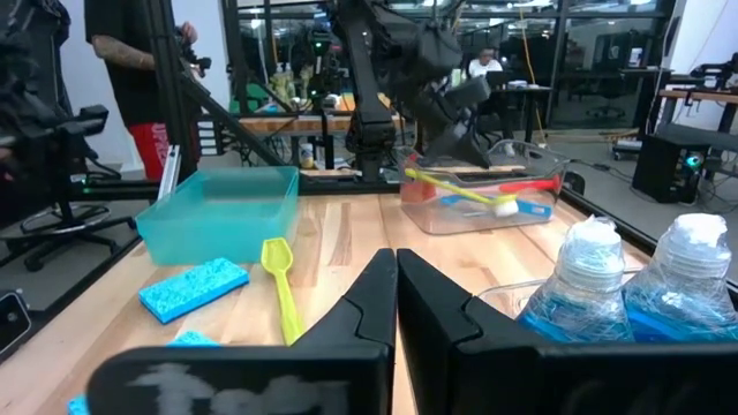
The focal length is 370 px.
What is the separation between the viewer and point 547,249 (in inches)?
20.77

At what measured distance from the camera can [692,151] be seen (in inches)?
108.27

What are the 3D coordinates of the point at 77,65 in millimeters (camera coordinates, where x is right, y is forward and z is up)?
(-2704, 3477, 1305)

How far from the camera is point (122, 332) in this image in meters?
0.372

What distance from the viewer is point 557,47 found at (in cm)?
442.6

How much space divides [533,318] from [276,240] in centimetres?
35.6

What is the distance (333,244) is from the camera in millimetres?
550

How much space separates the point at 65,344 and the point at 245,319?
167 millimetres

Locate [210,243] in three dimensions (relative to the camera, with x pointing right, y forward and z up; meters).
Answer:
(-0.202, 0.485, -0.051)

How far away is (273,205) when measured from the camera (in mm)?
702

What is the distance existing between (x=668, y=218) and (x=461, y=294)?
3.252 metres

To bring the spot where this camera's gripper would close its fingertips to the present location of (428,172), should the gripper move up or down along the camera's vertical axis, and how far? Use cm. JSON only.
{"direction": "up", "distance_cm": 6.7}

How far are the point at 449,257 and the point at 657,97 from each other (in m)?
4.052

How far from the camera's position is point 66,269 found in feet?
6.513

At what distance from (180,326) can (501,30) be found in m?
4.863

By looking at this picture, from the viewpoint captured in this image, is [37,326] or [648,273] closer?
[648,273]

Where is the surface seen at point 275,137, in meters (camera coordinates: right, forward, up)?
(-0.439, 1.802, 0.321)

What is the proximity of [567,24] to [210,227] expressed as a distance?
5.192 meters

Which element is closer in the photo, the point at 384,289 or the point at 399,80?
the point at 384,289

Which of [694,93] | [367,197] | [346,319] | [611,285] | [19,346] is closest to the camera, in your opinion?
[346,319]

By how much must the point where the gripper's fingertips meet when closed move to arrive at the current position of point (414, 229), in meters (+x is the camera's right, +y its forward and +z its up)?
(0.066, 0.489, -0.022)

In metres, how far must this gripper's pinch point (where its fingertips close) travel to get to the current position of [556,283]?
0.130

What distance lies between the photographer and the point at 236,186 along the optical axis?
2.354 feet

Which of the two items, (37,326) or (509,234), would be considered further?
(509,234)

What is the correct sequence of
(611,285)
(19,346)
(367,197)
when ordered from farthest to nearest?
(367,197)
(19,346)
(611,285)

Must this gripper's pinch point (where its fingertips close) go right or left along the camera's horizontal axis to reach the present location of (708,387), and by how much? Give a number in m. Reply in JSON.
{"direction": "right", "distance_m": 0.021}

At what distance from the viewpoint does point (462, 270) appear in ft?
1.568
